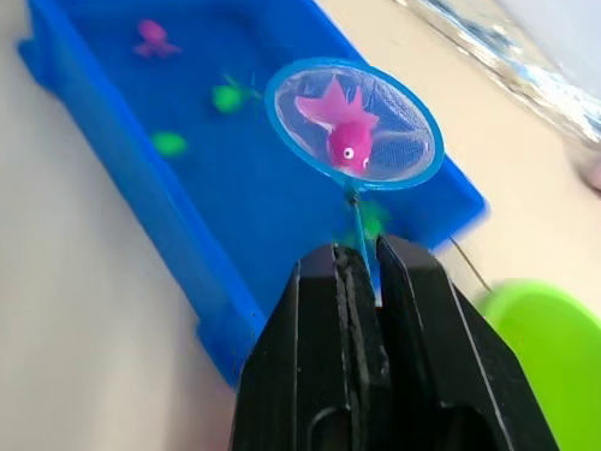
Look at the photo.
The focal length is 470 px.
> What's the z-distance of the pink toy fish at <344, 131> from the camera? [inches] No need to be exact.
7
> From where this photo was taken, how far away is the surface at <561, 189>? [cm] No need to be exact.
47
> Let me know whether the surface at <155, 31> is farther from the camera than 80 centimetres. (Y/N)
N.
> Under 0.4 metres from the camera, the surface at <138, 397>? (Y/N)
Y.
